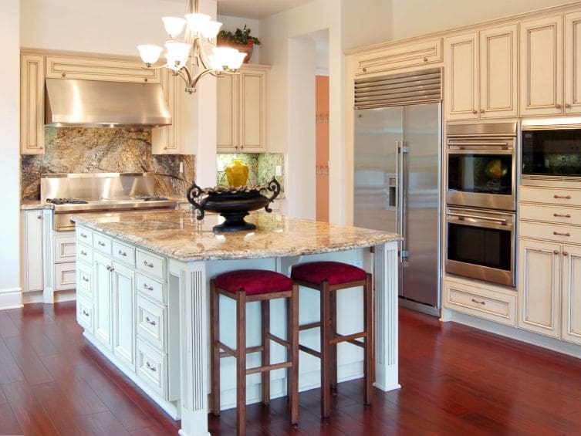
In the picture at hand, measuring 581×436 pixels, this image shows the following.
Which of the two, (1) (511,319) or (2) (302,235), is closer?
(2) (302,235)

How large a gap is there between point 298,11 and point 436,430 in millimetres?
4733

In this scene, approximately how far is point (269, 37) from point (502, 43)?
127 inches

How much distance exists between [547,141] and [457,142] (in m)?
0.80

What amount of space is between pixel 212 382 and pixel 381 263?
112 centimetres

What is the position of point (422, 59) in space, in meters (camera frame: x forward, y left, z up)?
(5.36, -1.04, 1.25)

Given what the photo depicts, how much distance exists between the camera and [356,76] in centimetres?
606

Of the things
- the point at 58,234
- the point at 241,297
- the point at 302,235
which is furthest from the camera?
the point at 58,234

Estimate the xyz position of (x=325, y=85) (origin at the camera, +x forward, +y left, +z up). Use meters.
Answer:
(9.43, -0.48, 1.83)

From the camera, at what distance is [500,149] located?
4.73m

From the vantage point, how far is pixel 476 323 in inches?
202

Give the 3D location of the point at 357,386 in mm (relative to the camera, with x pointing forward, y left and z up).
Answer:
(3847, -379, -954)

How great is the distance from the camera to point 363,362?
371 cm

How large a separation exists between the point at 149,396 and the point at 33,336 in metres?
1.66

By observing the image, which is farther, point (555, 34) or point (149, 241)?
point (555, 34)

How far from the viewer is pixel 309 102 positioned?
7.15 meters

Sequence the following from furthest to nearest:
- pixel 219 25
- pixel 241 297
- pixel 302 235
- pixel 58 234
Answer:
pixel 58 234, pixel 219 25, pixel 302 235, pixel 241 297

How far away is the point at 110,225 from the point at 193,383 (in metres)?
1.39

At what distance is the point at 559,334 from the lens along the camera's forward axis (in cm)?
439

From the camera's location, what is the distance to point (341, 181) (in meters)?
6.22

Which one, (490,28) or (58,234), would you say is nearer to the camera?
(490,28)

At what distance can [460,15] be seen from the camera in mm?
5699

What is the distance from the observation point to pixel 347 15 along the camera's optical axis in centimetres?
620
